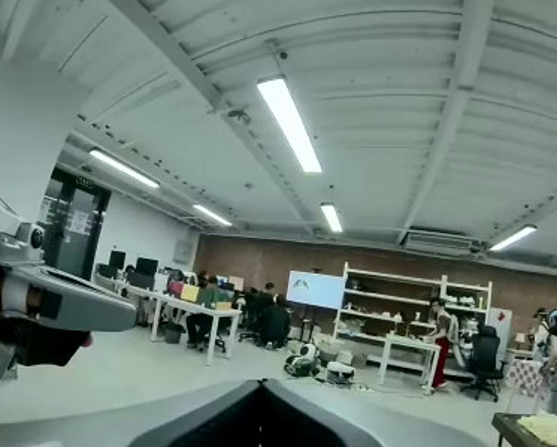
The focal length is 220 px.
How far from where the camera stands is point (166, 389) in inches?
68.23

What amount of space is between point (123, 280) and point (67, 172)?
105.69 inches

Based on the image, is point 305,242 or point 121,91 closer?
point 121,91

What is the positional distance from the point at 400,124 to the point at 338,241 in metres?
3.374

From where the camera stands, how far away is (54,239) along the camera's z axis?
3430mm

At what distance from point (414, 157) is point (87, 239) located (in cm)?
610.7

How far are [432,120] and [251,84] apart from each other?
1702 millimetres

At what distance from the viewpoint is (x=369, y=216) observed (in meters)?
4.134

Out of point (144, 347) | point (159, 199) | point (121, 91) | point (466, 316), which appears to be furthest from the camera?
point (159, 199)

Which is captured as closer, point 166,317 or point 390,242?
point 166,317

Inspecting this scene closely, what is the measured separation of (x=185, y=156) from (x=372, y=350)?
4.964m

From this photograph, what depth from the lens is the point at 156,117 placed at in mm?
2540

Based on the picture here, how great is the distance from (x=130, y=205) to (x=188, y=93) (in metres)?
3.685

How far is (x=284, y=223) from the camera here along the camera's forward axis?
16.610 feet

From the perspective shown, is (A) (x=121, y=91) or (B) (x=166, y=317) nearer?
(A) (x=121, y=91)

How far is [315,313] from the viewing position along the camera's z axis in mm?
4825

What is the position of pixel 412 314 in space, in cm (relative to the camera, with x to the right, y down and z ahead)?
(280.2, 175.4, 401.1)

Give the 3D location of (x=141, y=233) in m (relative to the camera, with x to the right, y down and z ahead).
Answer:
(-3.251, 0.148, 4.839)

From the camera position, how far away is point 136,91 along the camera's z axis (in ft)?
7.023

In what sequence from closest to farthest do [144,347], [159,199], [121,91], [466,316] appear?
[121,91] < [144,347] < [466,316] < [159,199]

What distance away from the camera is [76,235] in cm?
387.9

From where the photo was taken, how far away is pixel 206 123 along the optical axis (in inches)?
102.33

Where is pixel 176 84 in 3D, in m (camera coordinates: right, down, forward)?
(-0.986, -1.446, 2.058)
